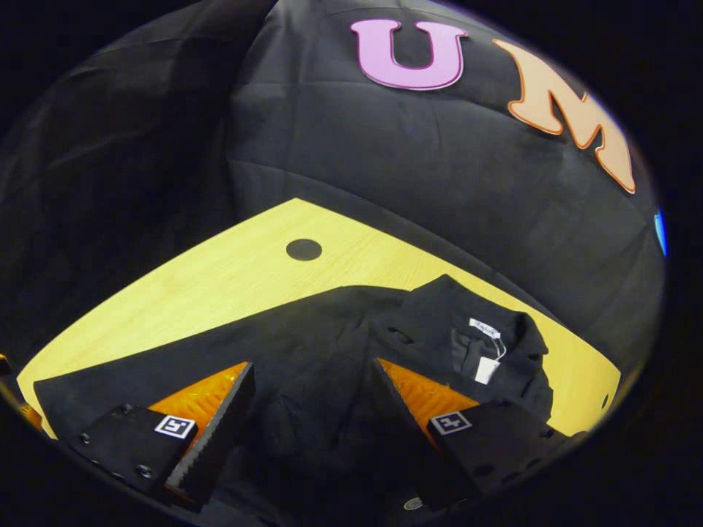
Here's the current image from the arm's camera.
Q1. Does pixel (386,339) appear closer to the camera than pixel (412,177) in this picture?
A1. Yep.

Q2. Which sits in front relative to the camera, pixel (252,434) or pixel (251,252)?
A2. It looks like pixel (252,434) is nearer.

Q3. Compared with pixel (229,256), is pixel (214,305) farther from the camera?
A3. Nope.

